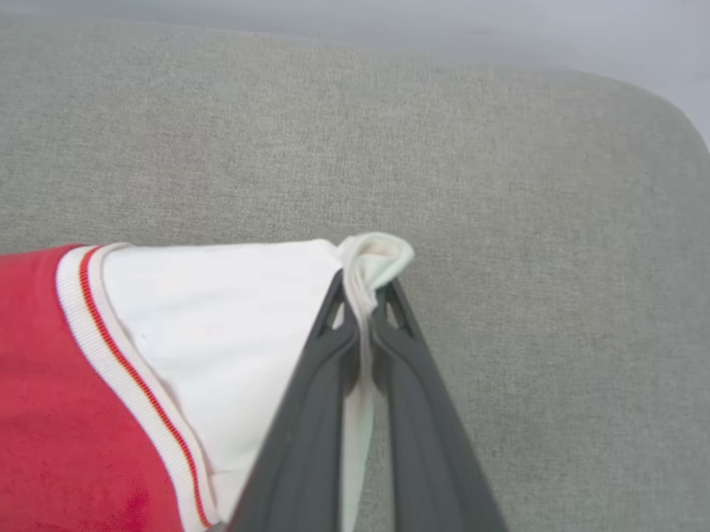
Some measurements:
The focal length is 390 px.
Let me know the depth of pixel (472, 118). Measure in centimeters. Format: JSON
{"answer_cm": 26.5}
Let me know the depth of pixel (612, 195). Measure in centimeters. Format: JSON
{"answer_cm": 25.5}
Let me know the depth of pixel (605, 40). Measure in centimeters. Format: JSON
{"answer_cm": 42.3}
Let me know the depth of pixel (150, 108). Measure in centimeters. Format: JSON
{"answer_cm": 24.6}
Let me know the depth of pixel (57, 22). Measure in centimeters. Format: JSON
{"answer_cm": 27.1}
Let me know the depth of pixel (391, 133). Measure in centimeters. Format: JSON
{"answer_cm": 25.4}
